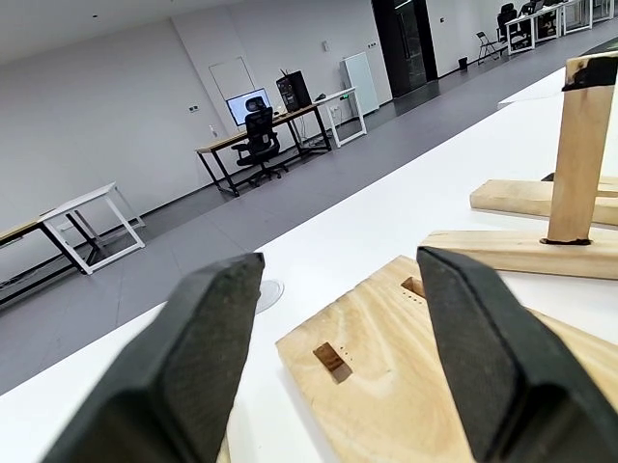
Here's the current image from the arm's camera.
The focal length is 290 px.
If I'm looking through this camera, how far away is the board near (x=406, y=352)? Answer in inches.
Maybe 8 in.
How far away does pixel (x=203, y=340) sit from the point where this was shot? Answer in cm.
The depth is 6 cm.
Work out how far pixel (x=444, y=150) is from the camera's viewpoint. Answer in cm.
57 cm.
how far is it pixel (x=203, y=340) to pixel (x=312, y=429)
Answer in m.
Somewhere around 0.16 m.
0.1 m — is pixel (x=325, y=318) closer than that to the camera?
No.
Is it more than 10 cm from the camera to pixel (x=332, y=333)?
Yes.
